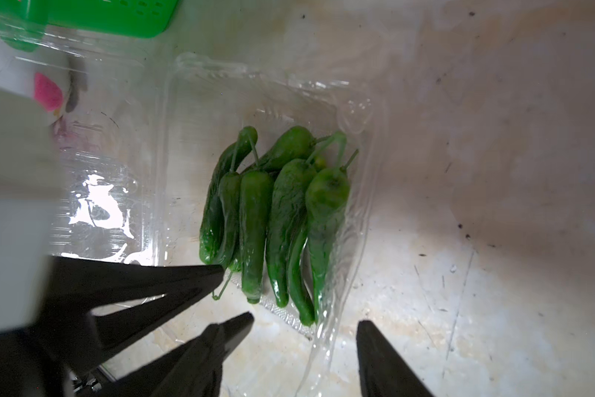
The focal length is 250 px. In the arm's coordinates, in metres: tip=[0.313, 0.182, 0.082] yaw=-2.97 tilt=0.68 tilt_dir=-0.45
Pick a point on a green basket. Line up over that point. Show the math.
Green basket: at (123, 9)
Going straight down, the gripper lands at: (353, 279)
Error right in the image: about -0.158 m
Error up in the image: about 0.173 m
Image right, in the arm's axes = (cos(yaw), sin(yaw)) = (cos(-2.97), sin(-2.97)) = (-0.985, -0.171)
Image up, in the arm's axes = (-sin(yaw), cos(yaw)) = (0.171, -0.985)
Move = error right * image right + error up * image up = -0.158 * (-0.985, -0.171) + 0.173 * (0.171, -0.985) = (0.185, -0.143) m
Goal = tip + move = (0.313, 0.182) + (0.185, -0.143) = (0.498, 0.039) m
Distance to move = sqrt(0.185^2 + (-0.143)^2) = 0.234 m
Lined up before moving (within 0.02 m)? 0.234 >= 0.02, so no
